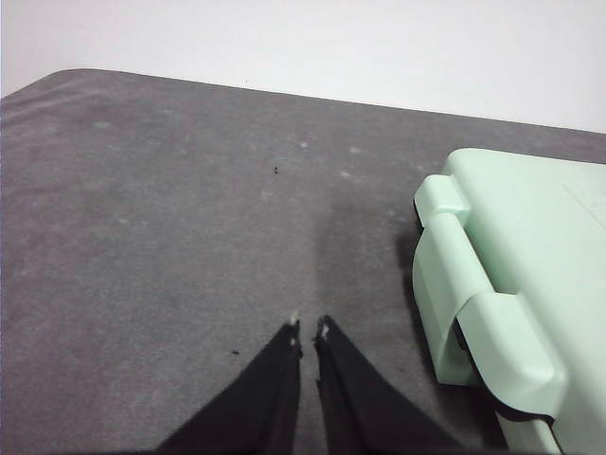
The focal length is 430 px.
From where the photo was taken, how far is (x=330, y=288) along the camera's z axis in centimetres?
31.6

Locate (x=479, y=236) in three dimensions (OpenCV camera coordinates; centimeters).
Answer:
(10.1, 0.5, 25.7)

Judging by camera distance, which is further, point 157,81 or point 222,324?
point 157,81

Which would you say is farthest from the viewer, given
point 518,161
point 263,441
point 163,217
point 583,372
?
point 163,217

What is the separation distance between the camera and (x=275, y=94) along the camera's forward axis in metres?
0.691

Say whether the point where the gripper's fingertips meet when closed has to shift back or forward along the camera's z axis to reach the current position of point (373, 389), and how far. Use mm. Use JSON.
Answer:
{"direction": "back", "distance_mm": 41}

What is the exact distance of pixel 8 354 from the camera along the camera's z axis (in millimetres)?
239

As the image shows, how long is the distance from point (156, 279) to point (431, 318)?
0.186 meters

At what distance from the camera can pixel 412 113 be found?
685mm

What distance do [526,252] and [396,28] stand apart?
0.517 metres

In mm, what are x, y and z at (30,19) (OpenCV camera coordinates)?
(-414, -309, 635)

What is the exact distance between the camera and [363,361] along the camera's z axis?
0.093m

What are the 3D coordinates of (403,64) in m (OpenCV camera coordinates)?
(0.145, -0.252, 0.668)

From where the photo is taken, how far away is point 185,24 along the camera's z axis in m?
0.639

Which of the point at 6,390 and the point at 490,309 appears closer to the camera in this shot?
the point at 490,309

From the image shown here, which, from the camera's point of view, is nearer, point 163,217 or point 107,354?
point 107,354

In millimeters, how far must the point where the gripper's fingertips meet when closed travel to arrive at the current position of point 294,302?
177

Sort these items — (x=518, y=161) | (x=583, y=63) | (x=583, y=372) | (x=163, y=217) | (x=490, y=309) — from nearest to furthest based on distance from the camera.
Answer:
(x=583, y=372)
(x=490, y=309)
(x=518, y=161)
(x=163, y=217)
(x=583, y=63)

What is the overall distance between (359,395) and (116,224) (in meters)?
0.318

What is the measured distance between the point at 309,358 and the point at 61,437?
13.3cm

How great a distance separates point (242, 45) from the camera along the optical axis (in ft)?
2.149

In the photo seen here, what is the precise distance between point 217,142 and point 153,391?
0.334 metres

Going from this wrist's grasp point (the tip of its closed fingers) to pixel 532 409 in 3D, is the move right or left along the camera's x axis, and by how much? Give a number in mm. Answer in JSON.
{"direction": "right", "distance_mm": 88}

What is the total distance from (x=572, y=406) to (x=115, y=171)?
40.6 centimetres

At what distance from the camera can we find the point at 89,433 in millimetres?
208

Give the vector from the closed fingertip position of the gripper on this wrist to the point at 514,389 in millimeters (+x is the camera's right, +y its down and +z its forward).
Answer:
(81, 35, 50)

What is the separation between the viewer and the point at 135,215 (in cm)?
36.3
